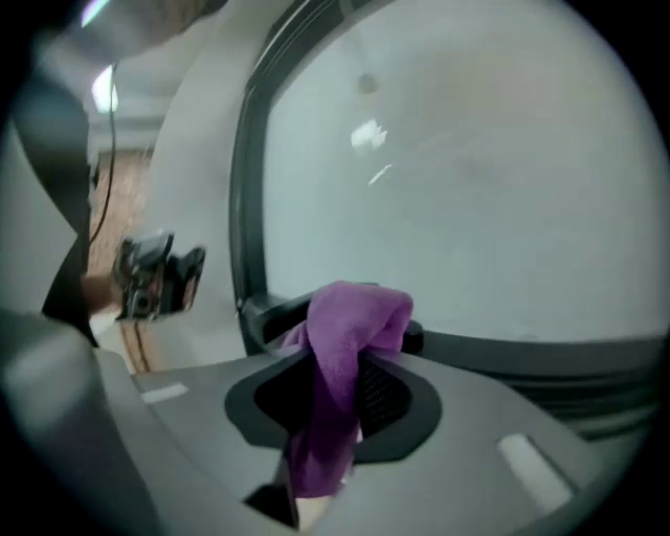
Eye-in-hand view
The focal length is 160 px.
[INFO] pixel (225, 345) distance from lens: 44.2 cm
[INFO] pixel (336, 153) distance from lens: 24.3 cm
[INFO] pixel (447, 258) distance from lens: 15.0 cm
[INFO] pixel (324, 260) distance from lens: 28.8 cm
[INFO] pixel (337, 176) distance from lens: 24.7 cm
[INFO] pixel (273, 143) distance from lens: 40.9 cm
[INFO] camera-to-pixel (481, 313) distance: 12.8 cm
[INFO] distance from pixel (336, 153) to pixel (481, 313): 31.2 cm
